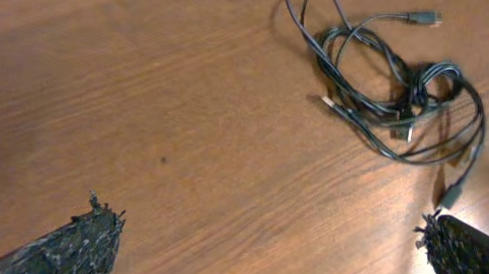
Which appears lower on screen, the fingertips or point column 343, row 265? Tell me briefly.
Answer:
Point column 343, row 265 is lower in the image.
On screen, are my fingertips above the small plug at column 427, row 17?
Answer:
No.
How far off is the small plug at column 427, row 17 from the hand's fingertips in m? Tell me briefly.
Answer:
Estimated at 0.343 m.
